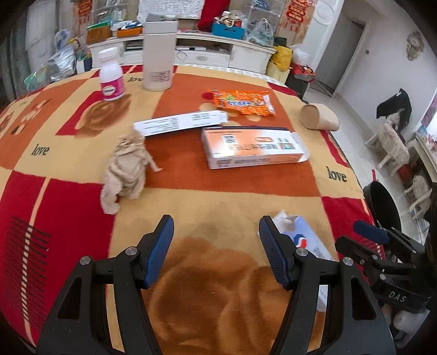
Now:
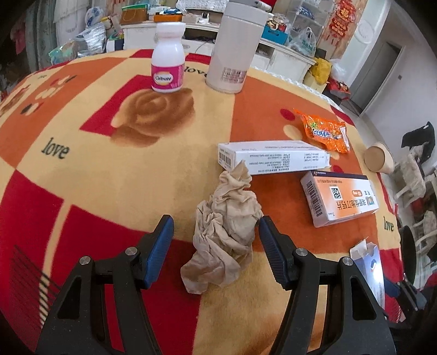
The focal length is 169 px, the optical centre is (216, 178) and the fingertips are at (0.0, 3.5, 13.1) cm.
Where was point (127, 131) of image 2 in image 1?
[84, 130]
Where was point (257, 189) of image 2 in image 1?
[161, 148]
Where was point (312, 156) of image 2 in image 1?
[202, 115]
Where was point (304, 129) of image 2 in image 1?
[215, 101]
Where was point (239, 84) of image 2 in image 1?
[166, 82]
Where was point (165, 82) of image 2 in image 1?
[110, 92]
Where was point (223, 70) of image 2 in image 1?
[150, 74]
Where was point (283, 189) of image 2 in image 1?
[186, 146]
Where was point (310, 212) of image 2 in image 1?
[206, 158]
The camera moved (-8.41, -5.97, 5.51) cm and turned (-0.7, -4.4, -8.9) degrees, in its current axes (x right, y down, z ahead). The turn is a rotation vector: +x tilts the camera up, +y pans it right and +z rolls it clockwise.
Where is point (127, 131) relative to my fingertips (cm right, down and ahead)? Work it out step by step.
Match in image 1: (84, 130)
Lens distortion: too large to triangulate
Depth ≈ 16.2 cm
Right of the camera ≈ -9.7 cm
Down from the camera ≈ -5.2 cm
From the fingertips = (right, down, depth) − fingertips = (-9.7, -5.2, 16.2) − (0.0, 3.5, 13.1) = (-9.7, -8.7, 3.1) cm
Would closing now pinch that exact spot? no
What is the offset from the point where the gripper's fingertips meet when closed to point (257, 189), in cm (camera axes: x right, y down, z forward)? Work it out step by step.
Match in image 1: (161, 148)
Lens distortion: small
With the camera's turn undone = (161, 148) rotated by (0.7, 4.4, 8.9) degrees = (180, 139)
Disparity in x = 180 − 257 = -77 px
Pixels from centre = 180 − 216 = -36 px
Depth = (focal length × move right − pixels from centre × move ahead) / disparity = (169 × (-8.41) − (-36) × 5.51) / (-77) = (-1421.29 − (-198.36)) / (-77) = -1222.93 / (-77) = 15.9 cm
Right of the camera ≈ 4.0 cm
Down from the camera ≈ 1.0 cm
From the fingertips = (right, down, depth) − fingertips = (4.0, 1.0, 15.9) − (0.0, 3.5, 13.1) = (4.0, -2.5, 2.8) cm
Would closing now pinch that exact spot? no
